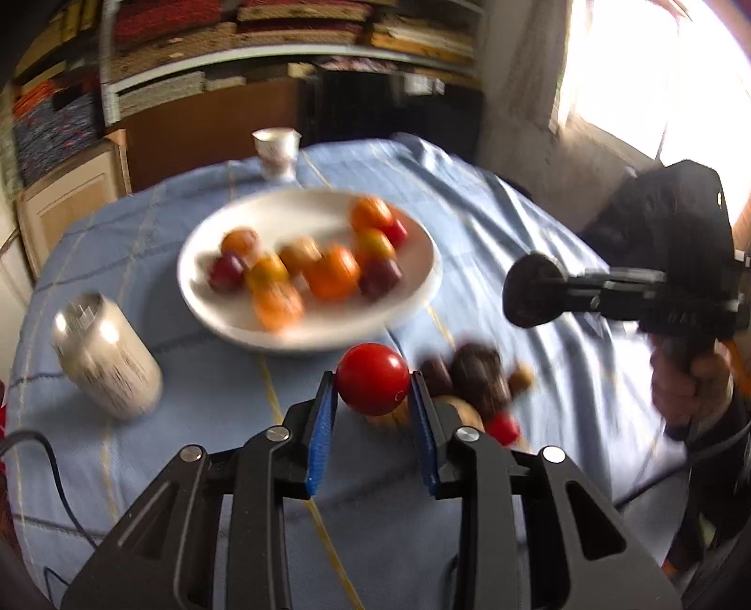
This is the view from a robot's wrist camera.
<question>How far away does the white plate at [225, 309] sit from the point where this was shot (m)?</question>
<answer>Roughly 0.231 m.</answer>
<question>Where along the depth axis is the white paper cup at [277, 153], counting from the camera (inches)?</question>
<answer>I'd estimate 15.9 in.</answer>
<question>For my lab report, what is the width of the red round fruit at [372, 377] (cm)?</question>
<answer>Around 3.1 cm, I'd say.</answer>
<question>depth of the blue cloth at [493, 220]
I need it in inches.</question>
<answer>Looks like 15.7 in.</answer>
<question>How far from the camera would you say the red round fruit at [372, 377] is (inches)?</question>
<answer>It's 4.2 in away.</answer>
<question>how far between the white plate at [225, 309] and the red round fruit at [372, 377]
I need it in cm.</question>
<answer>Roughly 18.0 cm.</answer>
